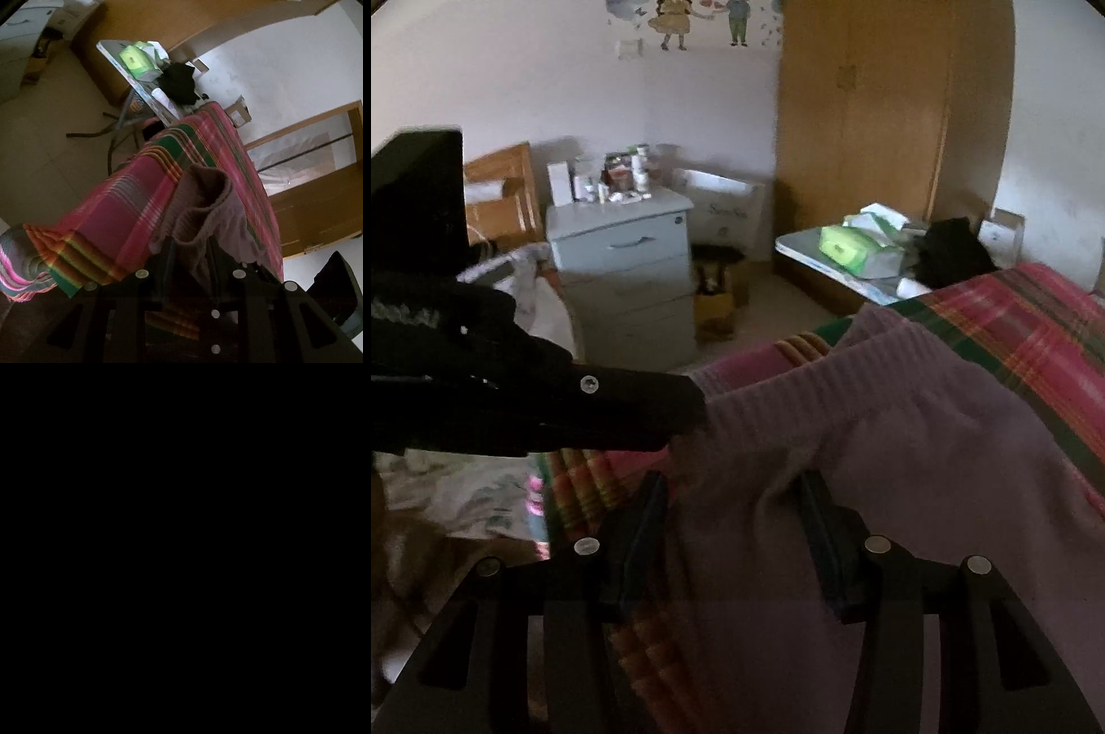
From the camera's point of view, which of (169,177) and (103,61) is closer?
(169,177)

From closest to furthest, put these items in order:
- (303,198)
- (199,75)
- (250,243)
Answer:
(250,243)
(199,75)
(303,198)

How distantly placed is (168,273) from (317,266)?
171.4cm

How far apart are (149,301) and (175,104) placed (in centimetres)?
66.2

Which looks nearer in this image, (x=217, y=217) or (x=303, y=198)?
(x=217, y=217)

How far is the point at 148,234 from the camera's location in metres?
0.14

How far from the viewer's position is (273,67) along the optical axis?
1099mm

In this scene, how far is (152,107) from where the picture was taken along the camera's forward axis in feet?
1.67

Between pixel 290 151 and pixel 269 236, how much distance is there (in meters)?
1.61

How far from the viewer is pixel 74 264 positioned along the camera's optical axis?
0.09 m

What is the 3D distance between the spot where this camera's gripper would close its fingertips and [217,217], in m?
0.05

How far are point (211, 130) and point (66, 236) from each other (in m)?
0.38

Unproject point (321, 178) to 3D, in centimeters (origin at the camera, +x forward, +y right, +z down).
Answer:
(166.6, 176.9, -8.0)

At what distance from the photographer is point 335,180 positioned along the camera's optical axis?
4.752ft

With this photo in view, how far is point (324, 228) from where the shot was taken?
1.08 meters

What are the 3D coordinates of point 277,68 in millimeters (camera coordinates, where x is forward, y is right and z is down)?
(1097, 805, -1010)

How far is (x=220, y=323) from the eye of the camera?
89 mm

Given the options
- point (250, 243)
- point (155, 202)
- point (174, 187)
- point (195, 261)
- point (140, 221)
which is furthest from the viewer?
point (250, 243)

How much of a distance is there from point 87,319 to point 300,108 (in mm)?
1775

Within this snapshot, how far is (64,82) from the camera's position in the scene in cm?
83.2

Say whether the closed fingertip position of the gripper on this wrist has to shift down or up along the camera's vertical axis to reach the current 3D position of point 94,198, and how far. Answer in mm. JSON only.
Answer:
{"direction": "up", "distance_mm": 33}

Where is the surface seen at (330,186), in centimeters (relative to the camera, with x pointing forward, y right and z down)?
(143.6, 170.7, 1.2)

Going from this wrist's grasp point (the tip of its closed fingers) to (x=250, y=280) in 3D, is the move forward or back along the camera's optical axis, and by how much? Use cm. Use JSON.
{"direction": "back", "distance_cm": 6.1}

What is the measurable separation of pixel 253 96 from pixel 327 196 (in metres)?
1.29

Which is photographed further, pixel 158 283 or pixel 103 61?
pixel 103 61

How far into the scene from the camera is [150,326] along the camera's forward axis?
0.326ft

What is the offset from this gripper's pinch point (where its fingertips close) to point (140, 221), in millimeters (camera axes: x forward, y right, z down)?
(16, -42, -12)
